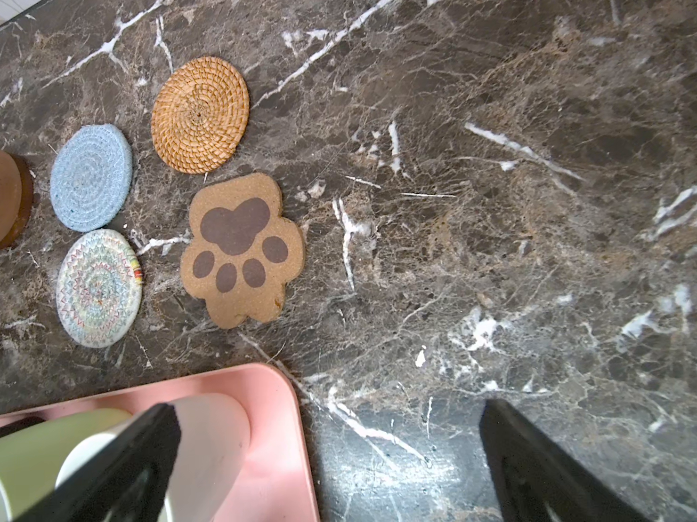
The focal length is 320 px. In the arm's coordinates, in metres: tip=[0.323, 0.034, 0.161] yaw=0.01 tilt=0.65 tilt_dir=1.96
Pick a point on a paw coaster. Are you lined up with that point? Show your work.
Paw coaster: pixel (244, 255)
Spot straight below the gripper: (385, 338)
Gap right in the picture ≈ -0.117 m
Gap up in the picture ≈ 0.060 m
Picture right, in the arm's axes = (cos(yaw), sin(yaw)) = (cos(0.01), sin(0.01)) = (1.000, 0.010)
Picture up, in the arm's axes = (-sin(yaw), cos(yaw)) = (-0.010, 1.000)
Move = gap right · picture right + gap up · picture up = -0.117 · (1.000, 0.010) + 0.060 · (-0.010, 1.000) = (-0.118, 0.059) m
Target = tip + move = (0.323, 0.034) + (-0.118, 0.059) = (0.205, 0.093) m
Distance to move = √((-0.118)² + 0.059²) = 0.132 m
Lined up (within 0.02 m)? 0.132 ≥ 0.02, so no
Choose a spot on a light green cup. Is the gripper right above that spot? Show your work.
Light green cup: pixel (2, 480)
Spot straight below the gripper: (385, 338)
Gap right in the picture ≈ -0.217 m
Gap up in the picture ≈ -0.073 m
Picture right, in the arm's axes = (cos(yaw), sin(yaw)) = (cos(0.01), sin(0.01)) = (1.000, 0.010)
Picture up, in the arm's axes = (-sin(yaw), cos(yaw)) = (-0.010, 1.000)
Move = gap right · picture right + gap up · picture up = -0.217 · (1.000, 0.010) + (-0.073) · (-0.010, 1.000) = (-0.216, -0.075) m
Target = tip + move = (0.323, 0.034) + (-0.216, -0.075) = (0.107, -0.041) m
Distance to move = √((-0.216)² + (-0.075)²) = 0.229 m
Lined up (within 0.02 m)? 0.229 ≥ 0.02, so no
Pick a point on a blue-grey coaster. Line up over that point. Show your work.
Blue-grey coaster: pixel (93, 163)
Spot straight below the gripper: (385, 338)
Gap right in the picture ≈ -0.294 m
Gap up in the picture ≈ 0.152 m
Picture right, in the arm's axes = (cos(yaw), sin(yaw)) = (cos(0.01), sin(0.01)) = (1.000, 0.010)
Picture up, in the arm's axes = (-sin(yaw), cos(yaw)) = (-0.010, 1.000)
Move = gap right · picture right + gap up · picture up = -0.294 · (1.000, 0.010) + 0.152 · (-0.010, 1.000) = (-0.296, 0.149) m
Target = tip + move = (0.323, 0.034) + (-0.296, 0.149) = (0.027, 0.183) m
Distance to move = √((-0.296)² + 0.149²) = 0.331 m
Lined up to begin with (within 0.02 m)? 0.331 ≥ 0.02, so no
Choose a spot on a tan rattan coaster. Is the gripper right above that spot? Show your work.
Tan rattan coaster: pixel (200, 112)
Spot straight below the gripper: (385, 338)
Gap right in the picture ≈ -0.169 m
Gap up in the picture ≈ 0.188 m
Picture right, in the arm's axes = (cos(yaw), sin(yaw)) = (cos(0.01), sin(0.01)) = (1.000, 0.010)
Picture up, in the arm's axes = (-sin(yaw), cos(yaw)) = (-0.010, 1.000)
Move = gap right · picture right + gap up · picture up = -0.169 · (1.000, 0.010) + 0.188 · (-0.010, 1.000) = (-0.171, 0.186) m
Target = tip + move = (0.323, 0.034) + (-0.171, 0.186) = (0.152, 0.220) m
Distance to move = √((-0.171)² + 0.186²) = 0.253 m
Lined up (within 0.02 m)? 0.253 ≥ 0.02, so no
